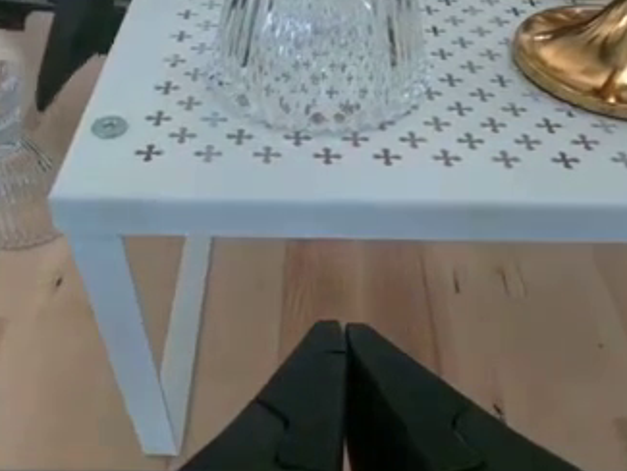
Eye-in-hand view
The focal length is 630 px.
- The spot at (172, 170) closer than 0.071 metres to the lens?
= no
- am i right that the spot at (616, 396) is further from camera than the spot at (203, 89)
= yes
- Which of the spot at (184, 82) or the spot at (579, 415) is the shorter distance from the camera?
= spot at (184, 82)
